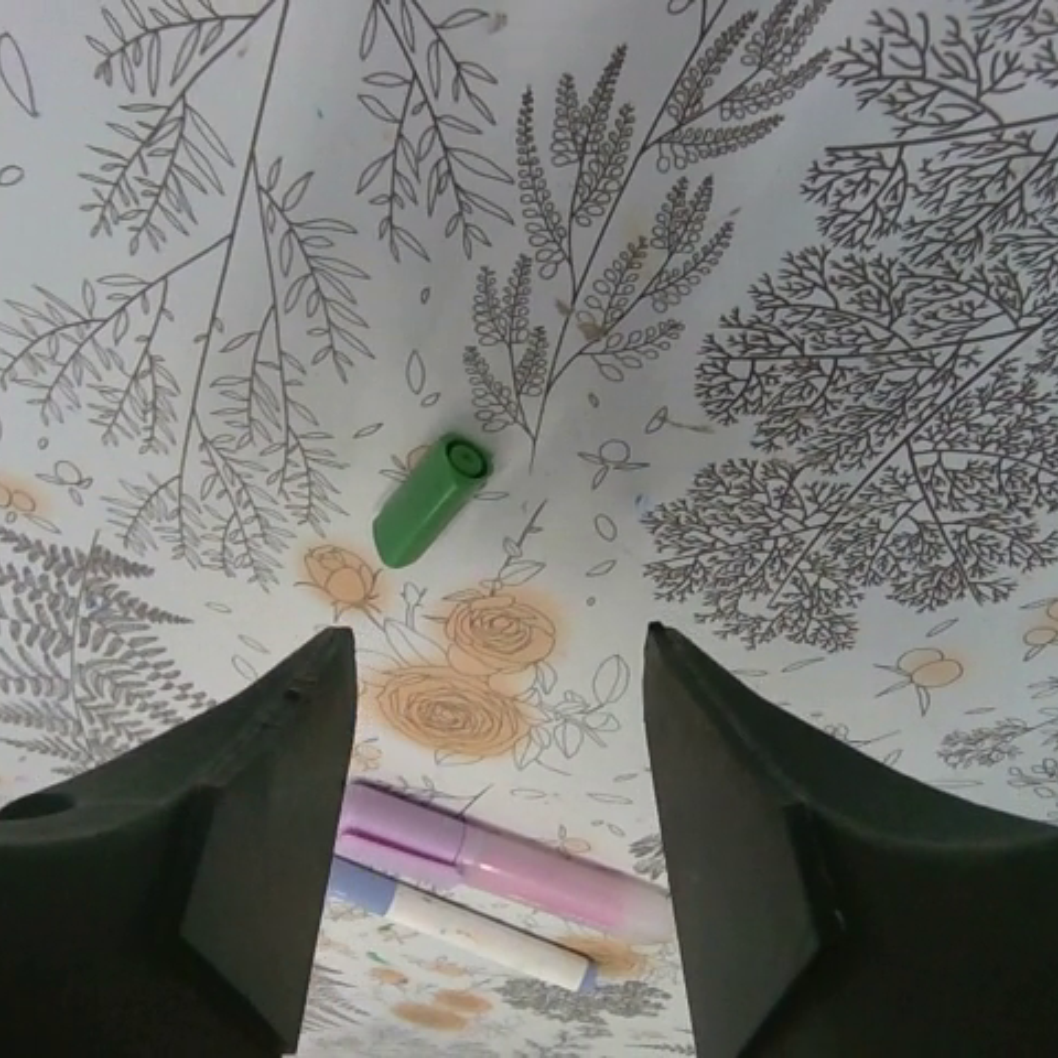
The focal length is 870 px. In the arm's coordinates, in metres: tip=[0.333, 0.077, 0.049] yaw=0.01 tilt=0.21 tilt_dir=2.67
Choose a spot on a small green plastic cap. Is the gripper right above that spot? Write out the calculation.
Small green plastic cap: pixel (452, 472)
Going straight down, the gripper lands at: (537, 504)
Offset right in the picture ≈ -0.016 m
Offset up in the picture ≈ 0.011 m
Picture right, in the arm's axes = (cos(yaw), sin(yaw)) = (cos(0.01), sin(0.01)) = (1.000, 0.010)
Picture up, in the arm's axes = (-sin(yaw), cos(yaw)) = (-0.010, 1.000)
Move = offset right × picture right + offset up × picture up = -0.016 × (1.000, 0.010) + 0.011 × (-0.010, 1.000) = (-0.016, 0.011) m
New position = tip + move = (0.333, 0.077) + (-0.016, 0.011) = (0.317, 0.088) m
Length of the move = √((-0.016)² + 0.011²) = 0.019 m
Lined up (within 0.02 m)? 0.019 < 0.02, so yes
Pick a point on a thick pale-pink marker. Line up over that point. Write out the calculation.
Thick pale-pink marker: pixel (408, 838)
Going straight down, the gripper lands at: (537, 504)
Offset right in the picture ≈ -0.035 m
Offset up in the picture ≈ -0.134 m
Picture right, in the arm's axes = (cos(yaw), sin(yaw)) = (cos(0.01), sin(0.01)) = (1.000, 0.010)
Picture up, in the arm's axes = (-sin(yaw), cos(yaw)) = (-0.010, 1.000)
Move = offset right × picture right + offset up × picture up = -0.035 × (1.000, 0.010) + (-0.134) × (-0.010, 1.000) = (-0.034, -0.134) m
New position = tip + move = (0.333, 0.077) + (-0.034, -0.134) = (0.299, -0.057) m
Length of the move = √((-0.034)² + (-0.134)²) = 0.138 m
Lined up before moving (within 0.02 m)? 0.138 ≥ 0.02, so no
